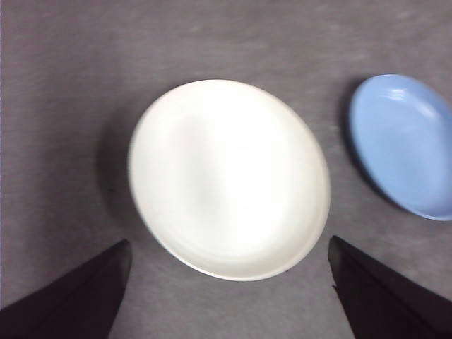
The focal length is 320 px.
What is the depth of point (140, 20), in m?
0.36
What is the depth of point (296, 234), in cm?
32.1
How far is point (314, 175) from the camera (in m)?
0.35
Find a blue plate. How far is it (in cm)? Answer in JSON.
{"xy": [406, 145], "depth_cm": 43.6}
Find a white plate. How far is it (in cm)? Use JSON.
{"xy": [229, 179], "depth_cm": 33.5}
